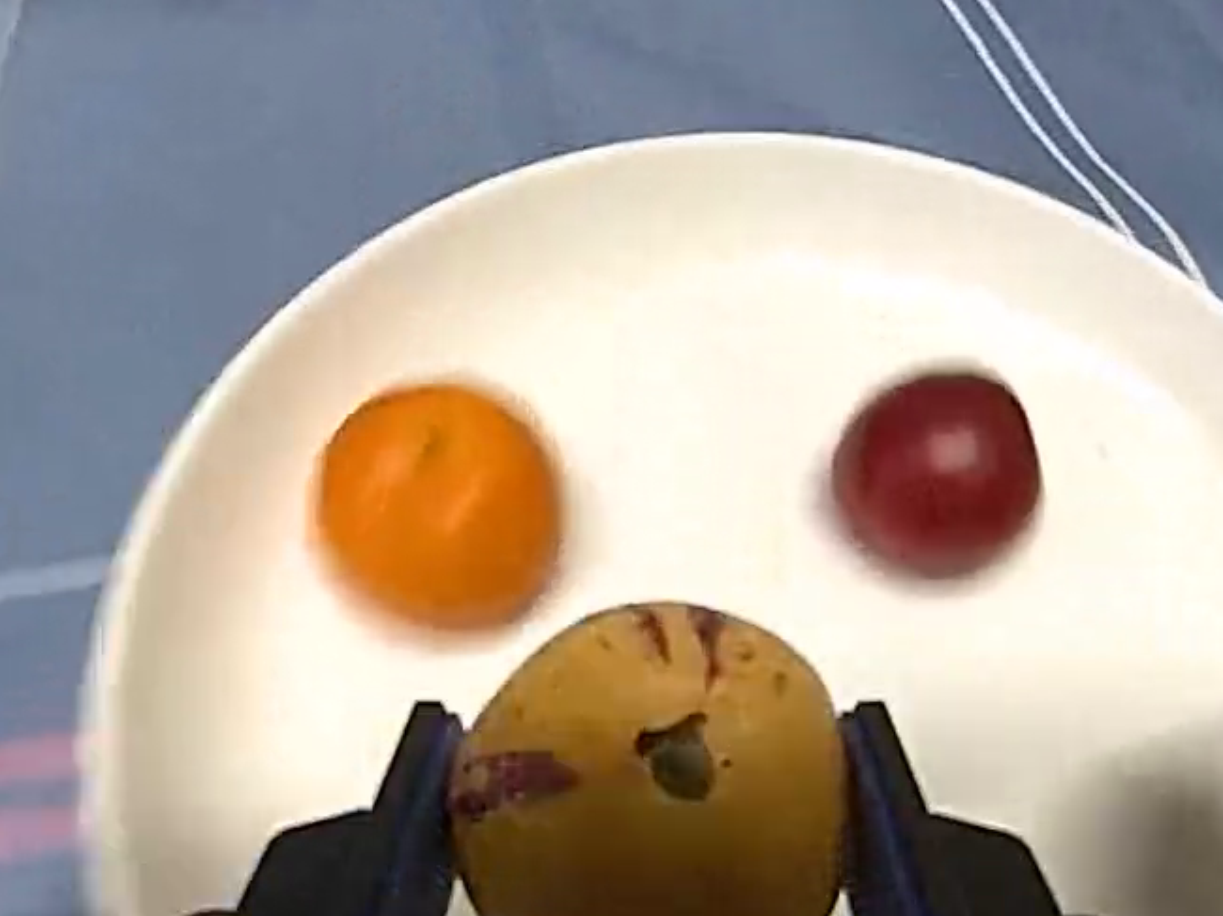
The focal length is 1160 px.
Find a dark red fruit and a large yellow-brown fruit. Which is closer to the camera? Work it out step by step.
Dark red fruit: pixel (930, 467), depth ≈ 20.5 cm
Large yellow-brown fruit: pixel (648, 789), depth ≈ 10.3 cm
Depths: 10.3 < 20.5
Closer to the camera: large yellow-brown fruit
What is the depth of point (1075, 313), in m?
0.25
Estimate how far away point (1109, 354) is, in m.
0.25
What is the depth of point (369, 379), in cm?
22.0
